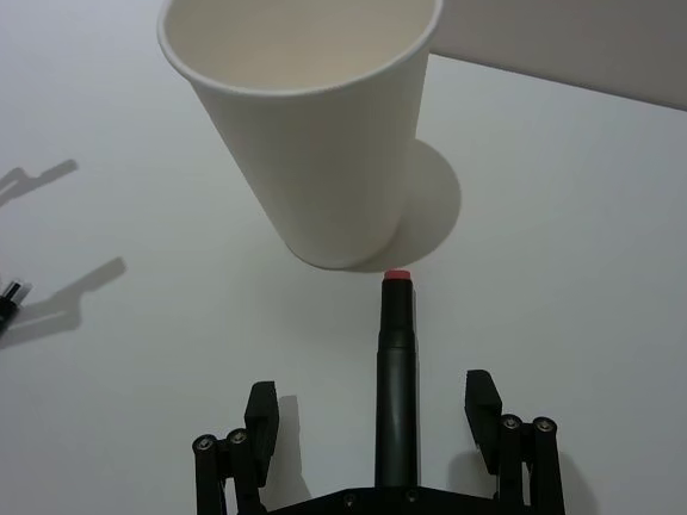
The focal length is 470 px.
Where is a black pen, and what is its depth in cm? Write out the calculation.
Pixel: (395, 360)
Opposite edges: (376, 377), (415, 378)
Size in the image = √((415 - 376)² + (378 - 377)²) = 39 px
Physical size ≈ 1.4 cm
Depth = focal length · physical size / size in the image = 470 · 1.4 / 39 = 16.9 cm
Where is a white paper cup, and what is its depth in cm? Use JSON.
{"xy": [303, 60], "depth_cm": 18.4}
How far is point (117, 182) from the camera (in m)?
0.259
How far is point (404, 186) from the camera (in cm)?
19.7
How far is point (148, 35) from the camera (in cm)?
32.9
